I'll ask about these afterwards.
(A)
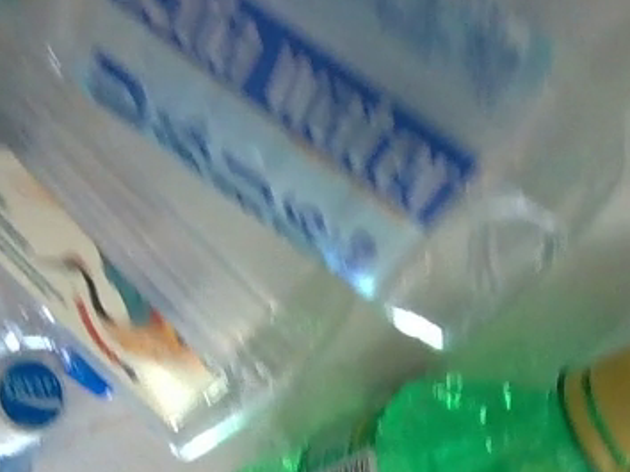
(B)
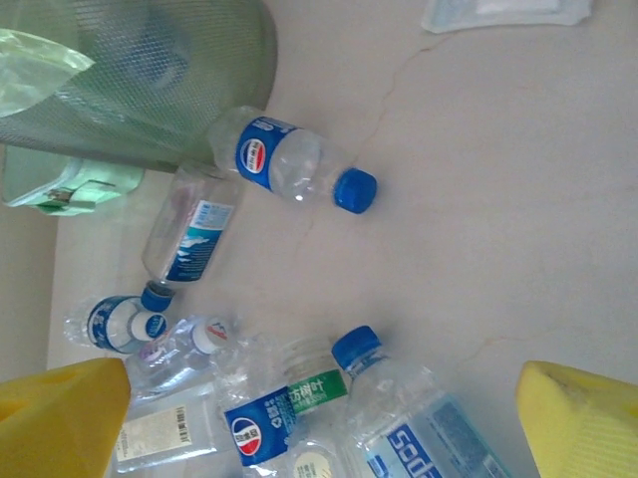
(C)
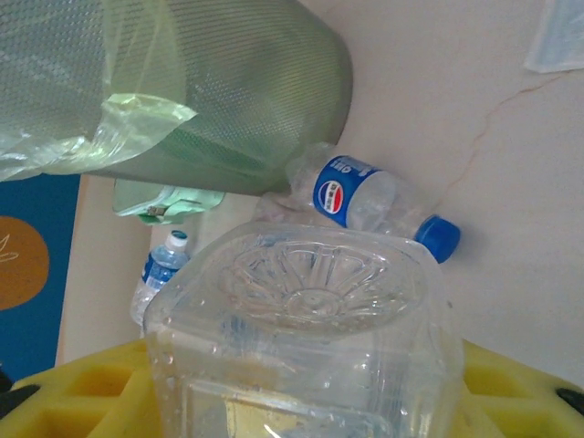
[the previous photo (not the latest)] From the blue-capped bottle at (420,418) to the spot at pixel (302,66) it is 31 cm.
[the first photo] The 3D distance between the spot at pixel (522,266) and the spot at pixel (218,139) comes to 6 cm.
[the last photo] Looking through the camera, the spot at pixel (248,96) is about 28 cm away.
